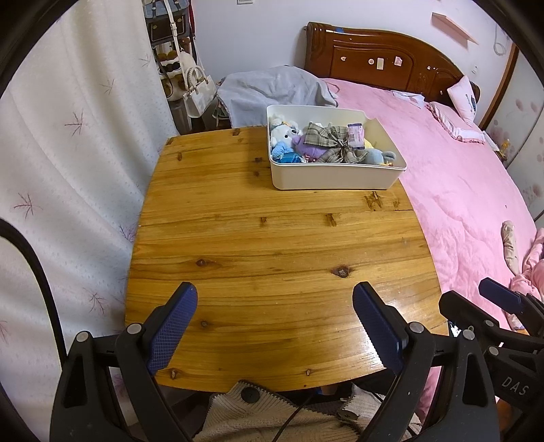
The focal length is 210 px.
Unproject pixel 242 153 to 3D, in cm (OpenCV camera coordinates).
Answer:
(-7.8, -18.7, 50.6)

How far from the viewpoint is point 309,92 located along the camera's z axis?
2.686 feet

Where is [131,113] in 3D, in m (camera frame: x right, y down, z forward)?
(-0.381, -0.307, 0.402)

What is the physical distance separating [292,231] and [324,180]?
12.7 cm

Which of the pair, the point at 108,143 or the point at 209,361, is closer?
the point at 209,361

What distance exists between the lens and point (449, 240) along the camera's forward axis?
525mm

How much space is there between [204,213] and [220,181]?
9.0cm

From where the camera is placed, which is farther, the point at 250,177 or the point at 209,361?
the point at 250,177

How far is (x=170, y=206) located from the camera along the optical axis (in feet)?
1.401

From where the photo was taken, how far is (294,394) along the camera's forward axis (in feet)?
0.853

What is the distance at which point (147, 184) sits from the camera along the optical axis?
1.923 feet

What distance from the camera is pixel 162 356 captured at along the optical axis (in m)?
0.067

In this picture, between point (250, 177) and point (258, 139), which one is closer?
point (250, 177)

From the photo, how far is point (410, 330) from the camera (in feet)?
0.213

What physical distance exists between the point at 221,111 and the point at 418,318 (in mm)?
1024

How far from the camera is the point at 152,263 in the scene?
36.2 centimetres

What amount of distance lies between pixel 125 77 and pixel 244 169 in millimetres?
438

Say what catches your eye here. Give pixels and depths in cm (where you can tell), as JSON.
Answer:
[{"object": "white curtain", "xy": [68, 170]}, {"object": "small pink packet", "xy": [356, 134], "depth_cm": 43.3}, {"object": "plaid bow", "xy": [335, 141], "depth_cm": 43.5}, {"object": "pink bed", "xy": [469, 190]}, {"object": "wooden table", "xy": [272, 245], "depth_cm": 38.4}, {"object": "white plastic bin", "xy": [333, 177], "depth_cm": 40.5}]
